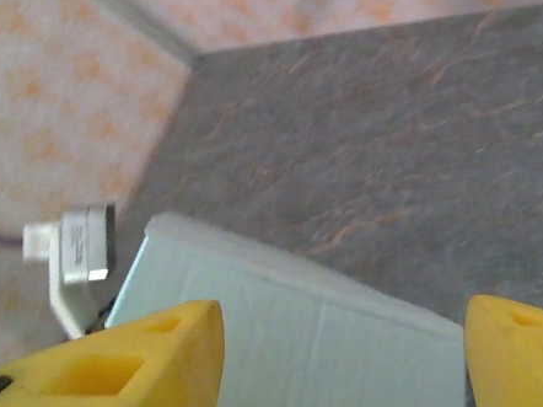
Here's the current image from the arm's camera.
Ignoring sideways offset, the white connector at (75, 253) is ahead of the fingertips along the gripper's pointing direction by 13.7 cm.
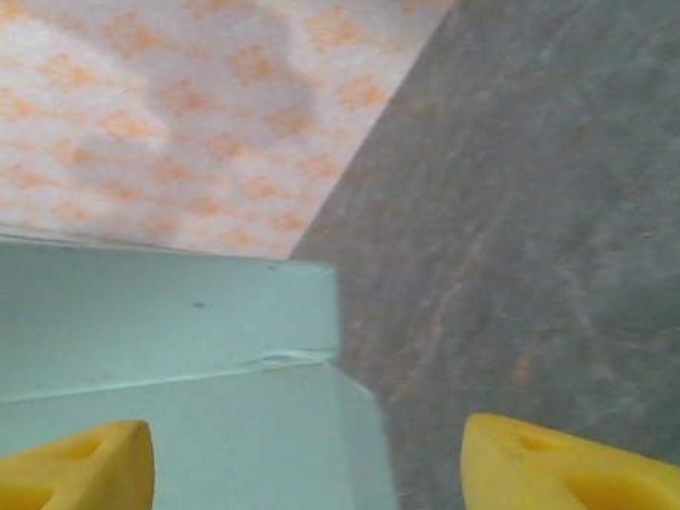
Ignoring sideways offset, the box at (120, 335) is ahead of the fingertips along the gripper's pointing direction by 7.0 cm.
